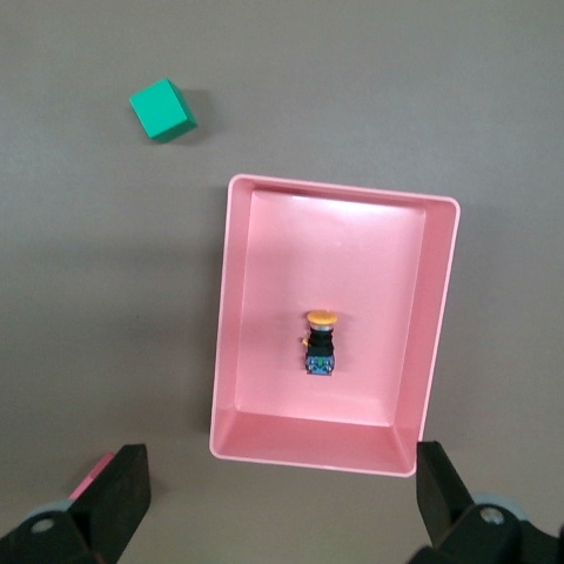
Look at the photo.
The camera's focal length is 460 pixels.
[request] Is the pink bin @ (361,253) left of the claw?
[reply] No
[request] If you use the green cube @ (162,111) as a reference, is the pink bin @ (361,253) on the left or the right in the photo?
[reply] right
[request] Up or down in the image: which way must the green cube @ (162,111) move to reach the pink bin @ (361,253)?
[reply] down
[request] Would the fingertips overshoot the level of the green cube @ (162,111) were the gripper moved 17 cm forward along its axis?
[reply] No
